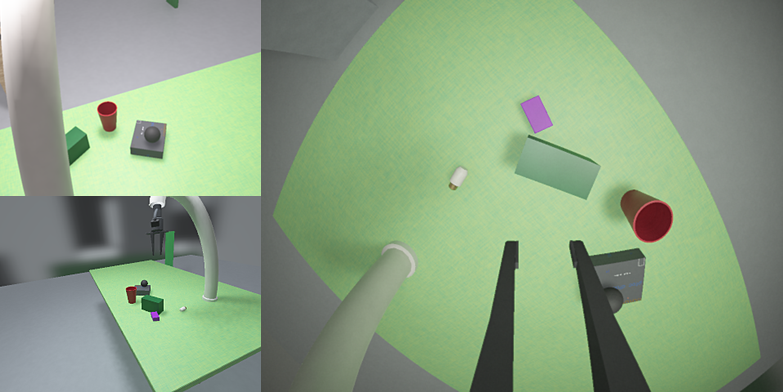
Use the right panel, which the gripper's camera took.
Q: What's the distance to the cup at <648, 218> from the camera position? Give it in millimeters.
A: 446 mm
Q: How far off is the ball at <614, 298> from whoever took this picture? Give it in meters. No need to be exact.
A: 0.44 m
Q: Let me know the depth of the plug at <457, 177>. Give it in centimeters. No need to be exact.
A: 46 cm
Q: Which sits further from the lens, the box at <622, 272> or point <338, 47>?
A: Point <338, 47>
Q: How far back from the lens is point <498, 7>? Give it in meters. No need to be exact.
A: 0.39 m
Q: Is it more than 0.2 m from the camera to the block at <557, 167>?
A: Yes
